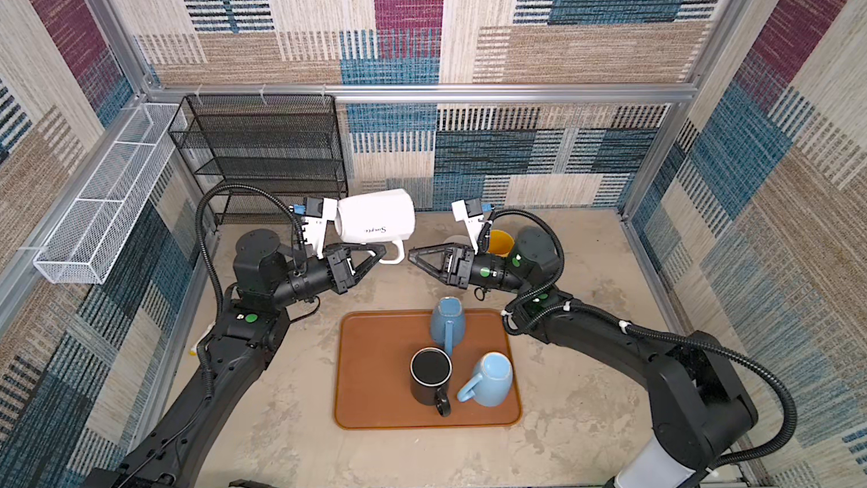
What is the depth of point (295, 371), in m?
0.943
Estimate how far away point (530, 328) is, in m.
0.669
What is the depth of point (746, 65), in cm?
83.2
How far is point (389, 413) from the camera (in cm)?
86.9
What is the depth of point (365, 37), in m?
0.885
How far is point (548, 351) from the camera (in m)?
0.963
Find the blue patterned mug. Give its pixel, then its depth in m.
(448, 325), 0.911 m
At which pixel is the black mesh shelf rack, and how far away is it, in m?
(217, 136), 1.067 m
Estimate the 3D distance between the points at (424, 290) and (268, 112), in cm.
56.3
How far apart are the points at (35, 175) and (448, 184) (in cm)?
88.1
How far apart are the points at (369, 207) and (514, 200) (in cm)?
70.2
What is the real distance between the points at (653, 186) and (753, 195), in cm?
34.0
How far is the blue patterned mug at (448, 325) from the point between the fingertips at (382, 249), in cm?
29.2
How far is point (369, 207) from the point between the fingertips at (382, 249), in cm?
7.1
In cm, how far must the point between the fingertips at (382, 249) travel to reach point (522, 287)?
22.7
